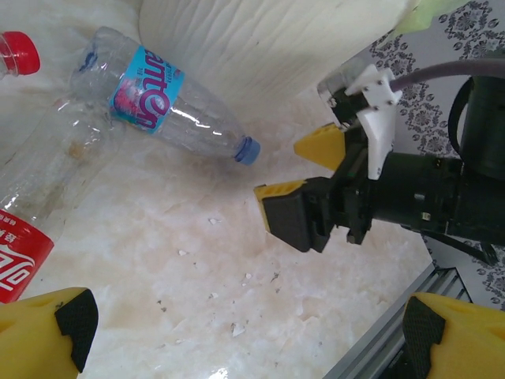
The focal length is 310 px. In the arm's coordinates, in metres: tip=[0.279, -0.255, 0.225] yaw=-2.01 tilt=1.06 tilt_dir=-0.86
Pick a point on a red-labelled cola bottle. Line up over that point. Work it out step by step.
Red-labelled cola bottle: at (20, 253)
Spot straight below the gripper: (93, 329)
Offset right in the picture ≈ -0.063 m
Offset up in the picture ≈ 0.039 m
Picture right, in the arm's axes = (cos(yaw), sin(yaw)) = (cos(-2.01), sin(-2.01)) = (-0.425, -0.905)
Picture up, in the arm's axes = (-sin(yaw), cos(yaw)) = (0.905, -0.425)
Move = offset right * picture right + offset up * picture up = -0.063 * (-0.425, -0.905) + 0.039 * (0.905, -0.425) = (0.062, 0.040) m
Target = tip + move = (0.279, -0.255) + (0.062, 0.040) = (0.341, -0.215) m
Length of the move = sqrt(0.062^2 + 0.040^2) = 0.074 m
Lined up already (within 0.02 m)? 0.074 >= 0.02, so no
